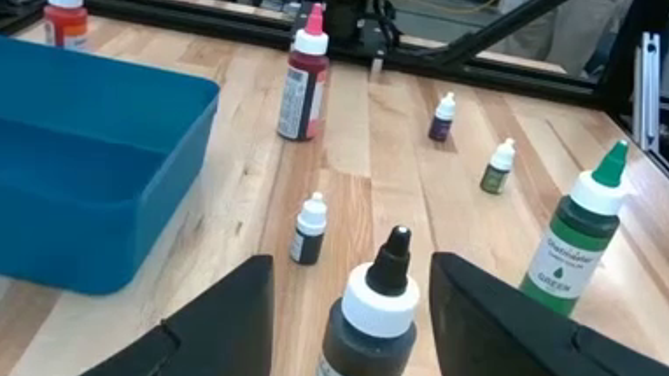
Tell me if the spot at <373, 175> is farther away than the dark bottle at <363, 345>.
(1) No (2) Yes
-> (2) Yes
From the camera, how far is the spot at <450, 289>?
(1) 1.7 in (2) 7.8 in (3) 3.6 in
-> (3) 3.6 in
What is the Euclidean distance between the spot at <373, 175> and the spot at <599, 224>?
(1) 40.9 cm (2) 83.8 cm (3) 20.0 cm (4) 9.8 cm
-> (3) 20.0 cm
